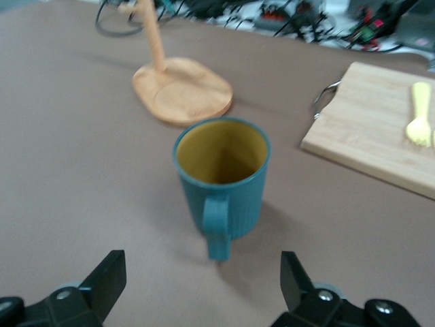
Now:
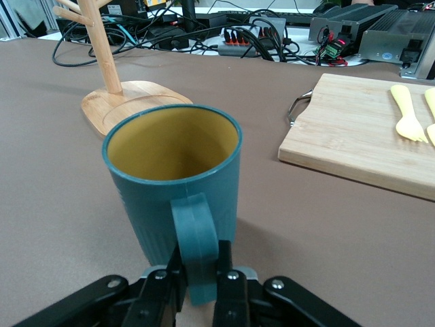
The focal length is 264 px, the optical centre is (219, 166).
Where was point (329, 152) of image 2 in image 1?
[344, 147]
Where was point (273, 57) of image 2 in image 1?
[307, 35]
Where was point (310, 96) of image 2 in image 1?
[336, 87]
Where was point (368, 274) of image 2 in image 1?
[357, 245]
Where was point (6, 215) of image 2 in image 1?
[92, 179]
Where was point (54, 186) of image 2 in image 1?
[122, 157]
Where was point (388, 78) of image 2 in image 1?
[414, 70]
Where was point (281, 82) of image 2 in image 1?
[311, 68]
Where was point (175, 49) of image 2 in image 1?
[211, 18]
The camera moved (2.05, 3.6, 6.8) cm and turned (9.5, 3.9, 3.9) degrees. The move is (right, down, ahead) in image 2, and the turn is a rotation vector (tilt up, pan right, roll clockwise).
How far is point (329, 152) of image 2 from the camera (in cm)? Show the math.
Match in image 1: (344, 147)
Lens distortion: small
Corrected for the turn = (344, 147) rotated by (-9.5, -3.9, -3.9) degrees = (323, 183)
Disparity in y = 183 - 152 = 31 px
Pixels from centre = 183 - 166 = 17 px
Depth = (focal length · move down - pixels from centre · move ahead) / disparity = (264 · 3.6 - 17 · 6.8) / 31 = (950.4 - 115.6) / 31 = 834.8 / 31 = 26.9 cm
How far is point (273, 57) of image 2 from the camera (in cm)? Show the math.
Match in image 1: (307, 35)
Lens distortion: small
Corrected for the turn = (307, 35) rotated by (-9.5, -3.9, -3.9) degrees = (276, 83)
Disparity in y = 83 - 57 = 26 px
Pixels from centre = 83 - 166 = -83 px
Depth = (focal length · move down - pixels from centre · move ahead) / disparity = (264 · 3.6 - (-83) · 6.8) / 26 = (950.4 - (-564.4)) / 26 = 1514.8 / 26 = 58.3 cm
